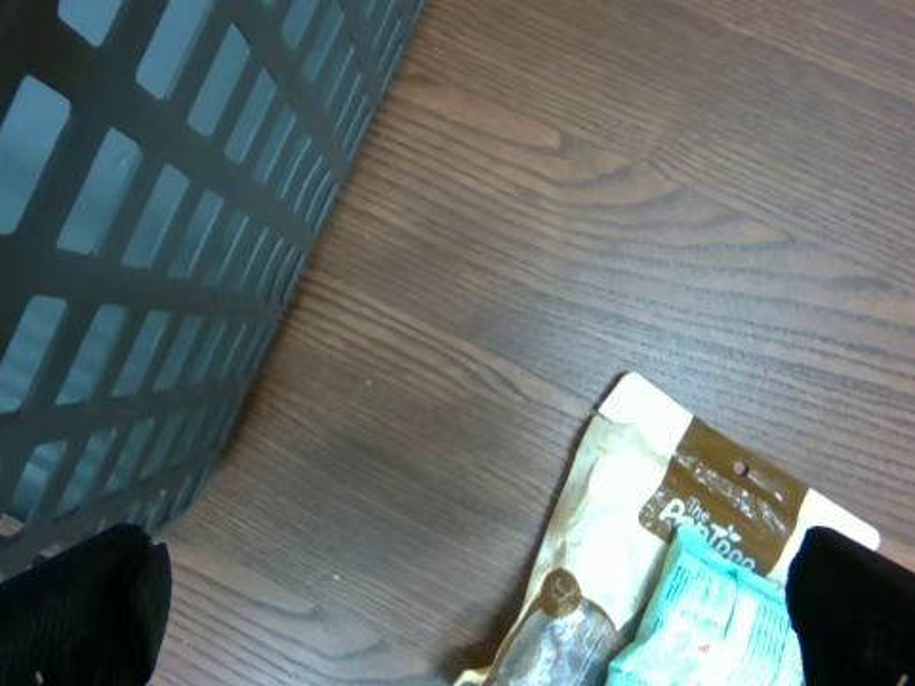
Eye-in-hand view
The gripper's remaining advance to be level with the snack bag @ (x=664, y=477) is 17.9cm.
Laterally, the snack bag @ (x=664, y=477) lies away from the gripper tips by 10.4cm to the right.
